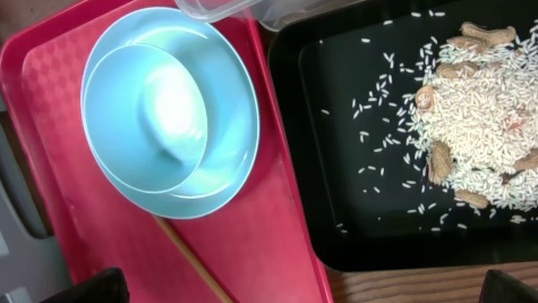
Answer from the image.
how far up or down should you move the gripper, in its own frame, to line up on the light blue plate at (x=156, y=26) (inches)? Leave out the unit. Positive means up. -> 1.5
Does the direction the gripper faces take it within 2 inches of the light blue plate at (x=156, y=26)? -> Nope.
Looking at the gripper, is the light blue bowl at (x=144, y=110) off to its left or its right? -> left
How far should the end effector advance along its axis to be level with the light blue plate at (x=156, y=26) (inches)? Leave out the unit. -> 10.1
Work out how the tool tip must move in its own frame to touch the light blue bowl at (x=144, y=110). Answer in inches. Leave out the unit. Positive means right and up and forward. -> -5.9, -1.5, 10.1
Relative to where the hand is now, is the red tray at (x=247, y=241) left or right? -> left
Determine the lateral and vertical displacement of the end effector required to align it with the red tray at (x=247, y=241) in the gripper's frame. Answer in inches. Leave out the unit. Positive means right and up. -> -2.1, -5.9
